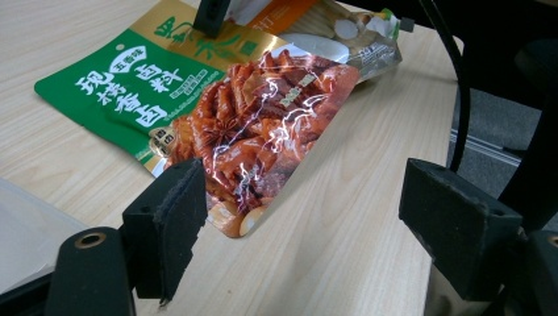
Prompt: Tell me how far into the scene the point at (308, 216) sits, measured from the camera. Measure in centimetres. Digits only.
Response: 19.3

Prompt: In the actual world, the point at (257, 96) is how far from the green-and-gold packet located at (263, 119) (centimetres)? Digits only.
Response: 2.2

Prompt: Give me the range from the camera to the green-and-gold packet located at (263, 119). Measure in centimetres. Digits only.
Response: 21.1

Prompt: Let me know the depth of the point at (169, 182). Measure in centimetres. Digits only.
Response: 8.1

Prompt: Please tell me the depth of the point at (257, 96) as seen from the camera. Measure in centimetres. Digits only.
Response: 22.2

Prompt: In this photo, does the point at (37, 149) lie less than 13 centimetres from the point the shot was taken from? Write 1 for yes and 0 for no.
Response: 0

